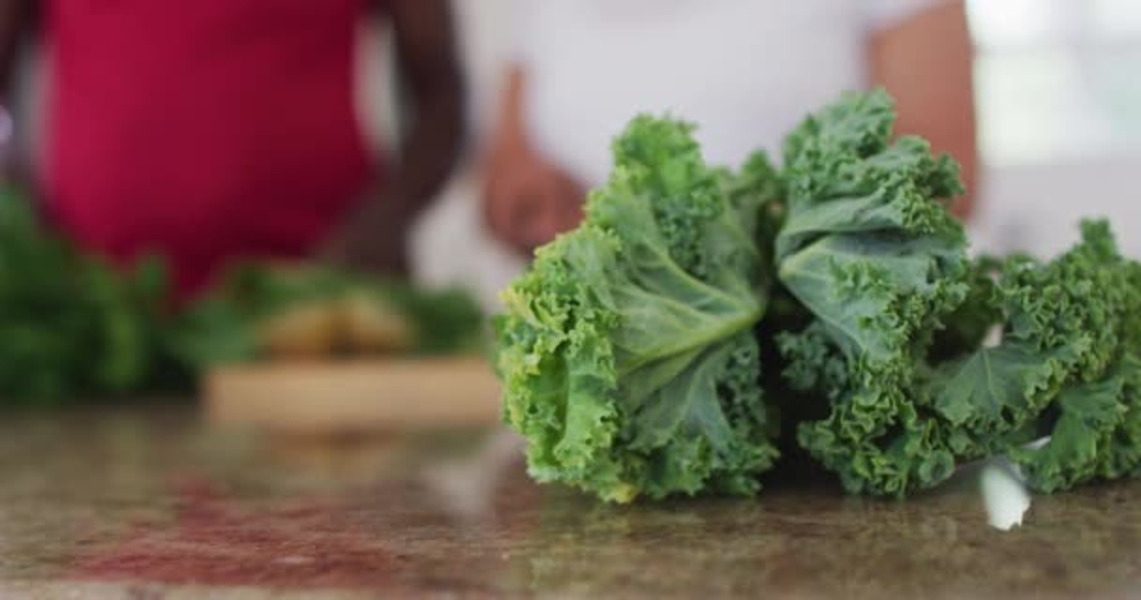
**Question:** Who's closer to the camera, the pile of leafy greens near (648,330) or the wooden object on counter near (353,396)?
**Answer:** The pile of leafy greens is closest.

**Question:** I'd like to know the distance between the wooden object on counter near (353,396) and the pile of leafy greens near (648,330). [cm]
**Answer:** That's roughly 105.9 cm.

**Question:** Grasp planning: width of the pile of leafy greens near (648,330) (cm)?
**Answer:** roughly 11.9 cm

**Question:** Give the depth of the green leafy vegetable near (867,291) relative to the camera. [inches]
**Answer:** 37.4 in.

